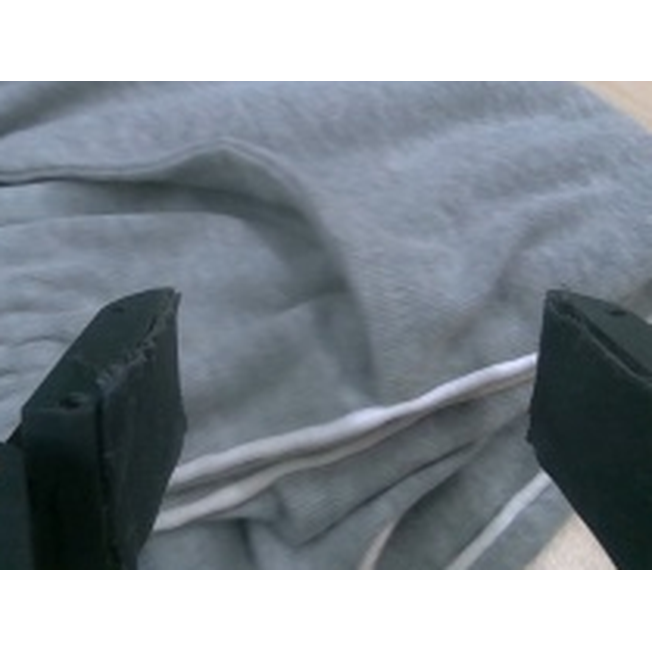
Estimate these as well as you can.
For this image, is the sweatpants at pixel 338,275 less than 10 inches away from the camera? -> Yes
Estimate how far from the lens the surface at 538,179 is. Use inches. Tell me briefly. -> 6.1 inches.
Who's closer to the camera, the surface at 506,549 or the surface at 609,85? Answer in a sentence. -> That would be the surface at 506,549.
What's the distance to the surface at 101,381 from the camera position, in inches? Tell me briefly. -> Depth: 2.7 inches.
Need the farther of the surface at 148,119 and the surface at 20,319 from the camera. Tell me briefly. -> The surface at 148,119.
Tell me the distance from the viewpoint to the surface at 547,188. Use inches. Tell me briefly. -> 6.0 inches or so.
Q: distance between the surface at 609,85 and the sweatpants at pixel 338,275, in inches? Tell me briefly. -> Estimated: 4.4 inches.
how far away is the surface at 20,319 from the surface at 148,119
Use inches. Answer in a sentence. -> That's roughly 2.3 inches.
